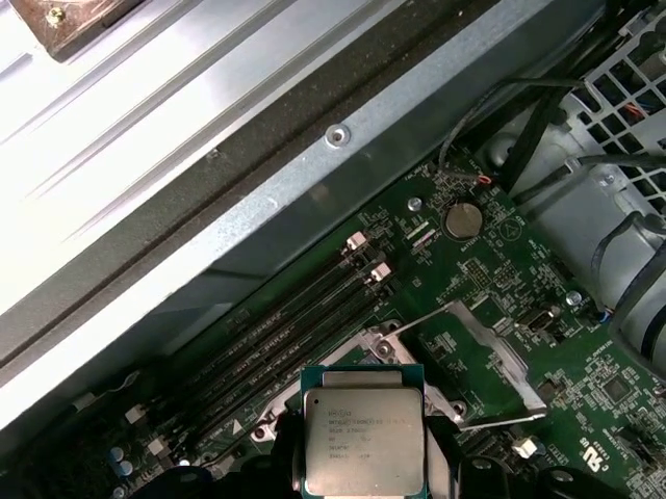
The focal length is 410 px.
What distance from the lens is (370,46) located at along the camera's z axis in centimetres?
8.4

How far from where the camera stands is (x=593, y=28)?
0.22 m

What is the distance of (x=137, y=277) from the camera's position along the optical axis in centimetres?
8.4

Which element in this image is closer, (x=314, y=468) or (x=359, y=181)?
(x=314, y=468)

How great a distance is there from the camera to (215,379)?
229 mm

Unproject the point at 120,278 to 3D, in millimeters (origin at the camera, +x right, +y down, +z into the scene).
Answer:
(-44, 5, 84)

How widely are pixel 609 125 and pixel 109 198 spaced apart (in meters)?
0.30

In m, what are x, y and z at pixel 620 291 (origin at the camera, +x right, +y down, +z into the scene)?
(0.168, 0.021, 0.237)

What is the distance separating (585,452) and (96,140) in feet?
1.13

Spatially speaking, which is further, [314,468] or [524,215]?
[524,215]

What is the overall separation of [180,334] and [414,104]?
0.622 feet

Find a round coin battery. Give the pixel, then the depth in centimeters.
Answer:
(462, 217), 22.4 centimeters

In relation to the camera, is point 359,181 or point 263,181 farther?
point 359,181

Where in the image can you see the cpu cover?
(506, 359)

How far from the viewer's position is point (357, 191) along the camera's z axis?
0.20 meters

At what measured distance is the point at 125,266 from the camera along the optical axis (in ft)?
0.27

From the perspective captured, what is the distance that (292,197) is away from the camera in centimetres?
8.4

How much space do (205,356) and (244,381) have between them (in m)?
0.03

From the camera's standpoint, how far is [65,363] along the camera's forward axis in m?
0.08
